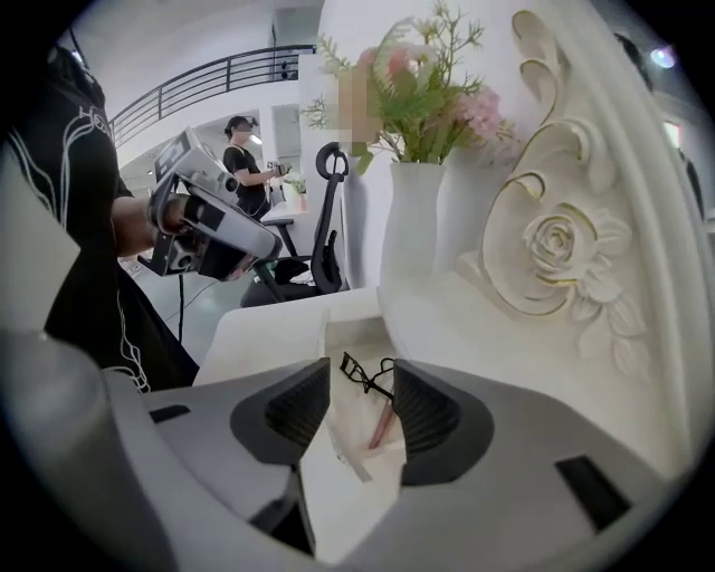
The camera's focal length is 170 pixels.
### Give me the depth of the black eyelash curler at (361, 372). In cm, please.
Around 20.3 cm.

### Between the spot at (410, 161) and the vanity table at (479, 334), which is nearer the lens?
That would be the vanity table at (479, 334).

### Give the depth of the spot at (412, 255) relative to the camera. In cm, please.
Approximately 23.9 cm.

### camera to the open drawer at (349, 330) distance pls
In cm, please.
I'd estimate 20.6 cm.

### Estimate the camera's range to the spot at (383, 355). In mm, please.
It's roughly 221 mm from the lens.

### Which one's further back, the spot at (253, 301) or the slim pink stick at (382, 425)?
I'd go with the spot at (253, 301).

